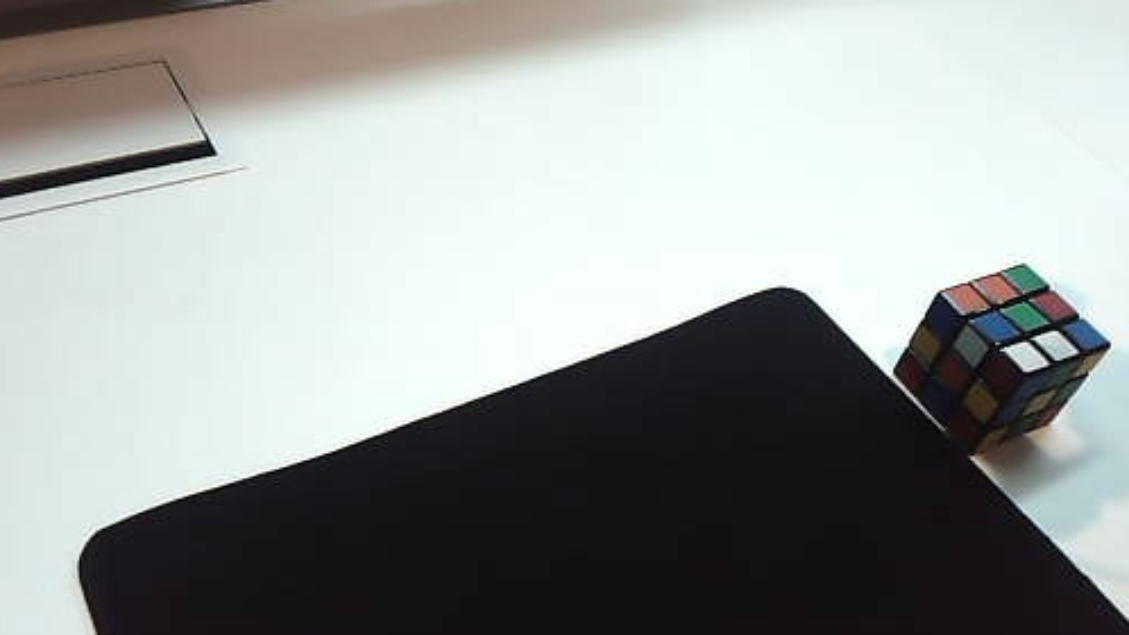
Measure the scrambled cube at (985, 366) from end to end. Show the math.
Actual span ≈ 7.9 cm
Opposite edges: (937, 418), (1055, 292)
Span in the image = √((1055 − 937)² + (418 − 292)²) = 173 px
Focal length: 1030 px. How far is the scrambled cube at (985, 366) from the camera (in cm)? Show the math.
Distance = focal length × actual span / span in the image = 1030 × 7.9 / 173 = 47.0 cm
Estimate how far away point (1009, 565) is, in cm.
44.3
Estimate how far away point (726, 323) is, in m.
0.517
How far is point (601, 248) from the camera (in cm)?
54.5
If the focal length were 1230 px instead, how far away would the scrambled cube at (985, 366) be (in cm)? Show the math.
Distance = focal length × actual span / span in the image = 1230 × 7.9 / 173 = 56.2 cm
